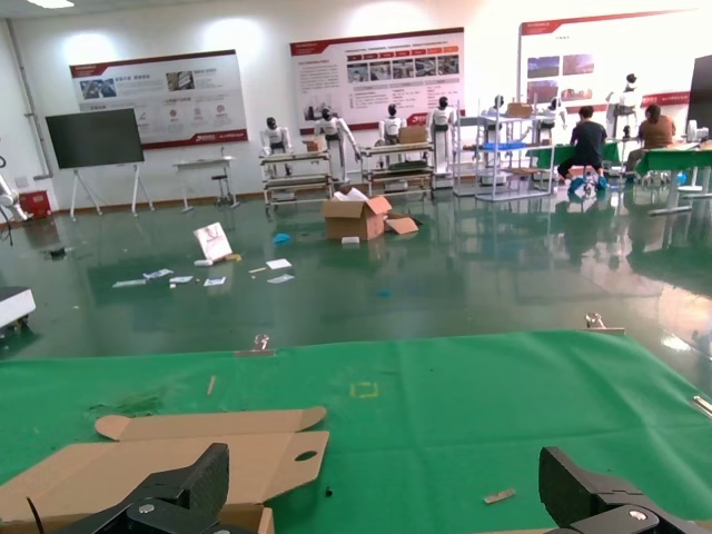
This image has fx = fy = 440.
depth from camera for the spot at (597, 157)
About 5.82 m

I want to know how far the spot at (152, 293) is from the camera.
About 3.56 m

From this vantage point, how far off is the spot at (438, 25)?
About 6.11 m

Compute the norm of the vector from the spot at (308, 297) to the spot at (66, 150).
About 5.37 m

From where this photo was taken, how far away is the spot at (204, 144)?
About 6.54 m

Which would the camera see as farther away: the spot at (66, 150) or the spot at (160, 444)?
The spot at (66, 150)

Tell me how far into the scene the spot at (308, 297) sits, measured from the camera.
About 3.27 m

